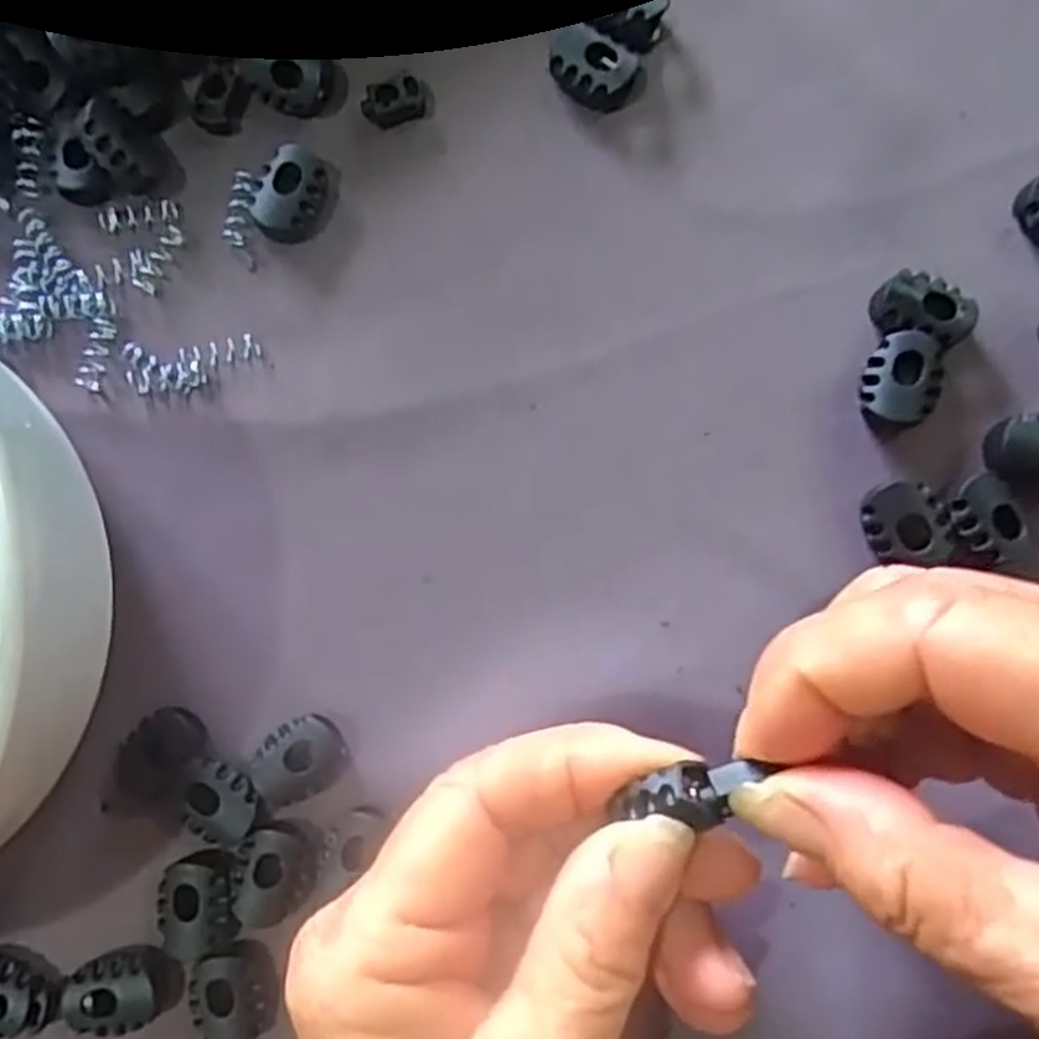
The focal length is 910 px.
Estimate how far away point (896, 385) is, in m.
0.208
